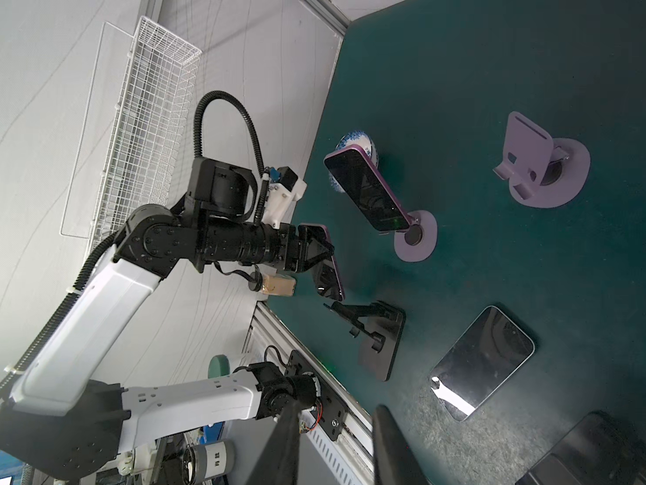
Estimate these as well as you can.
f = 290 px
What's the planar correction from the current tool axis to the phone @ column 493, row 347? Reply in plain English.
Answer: Aligning the claw with the phone @ column 493, row 347 in the gripper frame takes 21.1cm right and 18.5cm down.
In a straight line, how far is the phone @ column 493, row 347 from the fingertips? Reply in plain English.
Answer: Measured from the fingertips, the phone @ column 493, row 347 is 36.6cm away.
